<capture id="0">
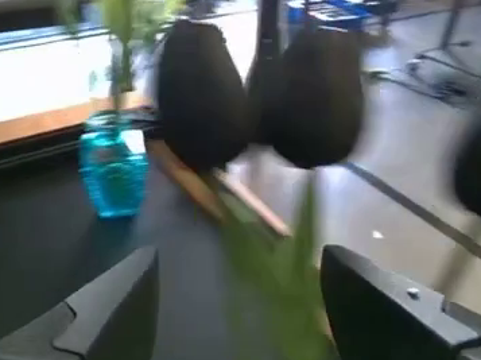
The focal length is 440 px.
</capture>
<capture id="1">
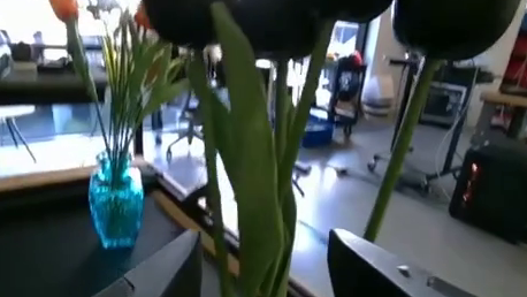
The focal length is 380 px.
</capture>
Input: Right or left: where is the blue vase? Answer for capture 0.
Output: left
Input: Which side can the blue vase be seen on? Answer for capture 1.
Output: left
